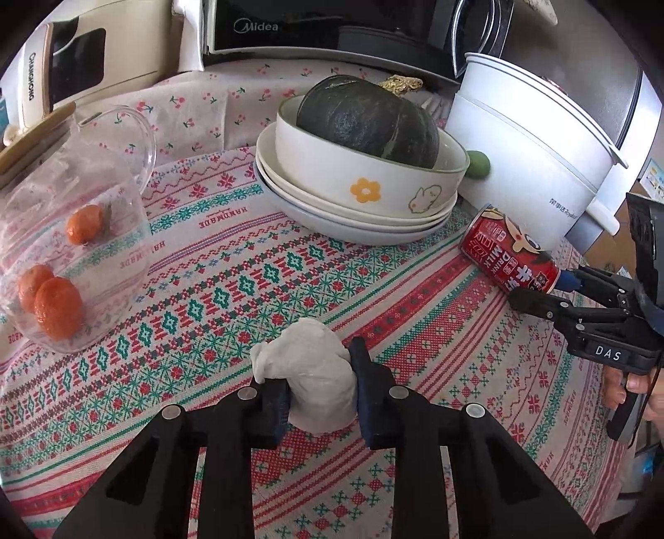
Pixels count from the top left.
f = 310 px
For this photo, is the spot at pixel <277, 326> or the crumpled white tissue wad closer to the camera?
The crumpled white tissue wad.
What's the distance to the spot at pixel <217, 88> from the camera position? A rough figure will do.
185 mm.
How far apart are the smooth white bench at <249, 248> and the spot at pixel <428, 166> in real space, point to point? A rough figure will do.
Smooth white bench not found.
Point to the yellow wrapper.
Yellow wrapper not found.
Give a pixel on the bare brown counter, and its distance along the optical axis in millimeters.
Not in this picture.
